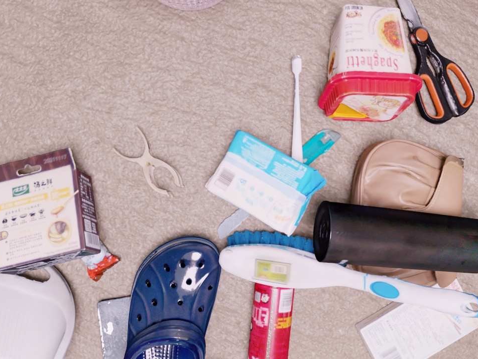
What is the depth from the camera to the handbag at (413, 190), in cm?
60.1
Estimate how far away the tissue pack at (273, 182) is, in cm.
58.4
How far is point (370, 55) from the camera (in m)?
0.537
